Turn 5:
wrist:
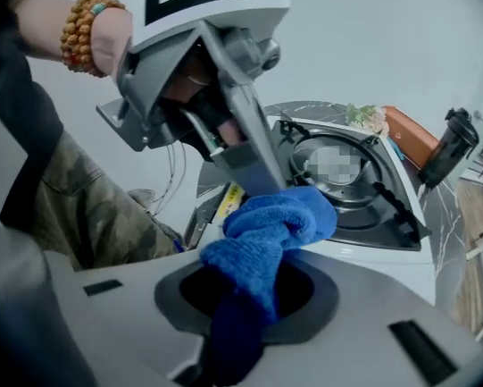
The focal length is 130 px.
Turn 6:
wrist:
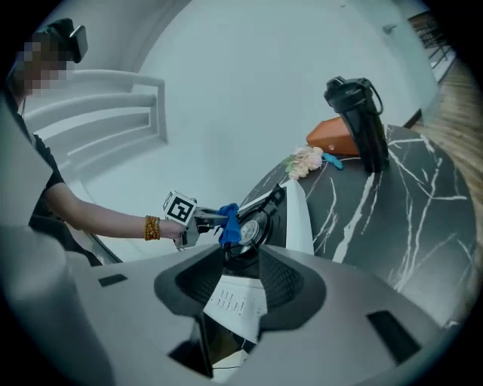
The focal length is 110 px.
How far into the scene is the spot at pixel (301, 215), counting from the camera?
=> 20.1 cm.
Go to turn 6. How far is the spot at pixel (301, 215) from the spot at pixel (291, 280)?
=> 16.5 cm.
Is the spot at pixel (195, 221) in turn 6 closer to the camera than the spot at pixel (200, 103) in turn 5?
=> No.
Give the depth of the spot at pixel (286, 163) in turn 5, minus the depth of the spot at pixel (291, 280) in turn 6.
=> 11.0 cm.
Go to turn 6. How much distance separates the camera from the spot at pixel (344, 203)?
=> 20.1 cm.
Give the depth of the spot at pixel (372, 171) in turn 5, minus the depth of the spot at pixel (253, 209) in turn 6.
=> -18.8 cm.
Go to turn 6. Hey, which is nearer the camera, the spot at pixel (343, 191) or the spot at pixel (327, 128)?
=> The spot at pixel (343, 191).
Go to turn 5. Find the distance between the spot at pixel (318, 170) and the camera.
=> 15.2 cm.
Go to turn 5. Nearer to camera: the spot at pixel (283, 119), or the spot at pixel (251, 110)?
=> The spot at pixel (251, 110).
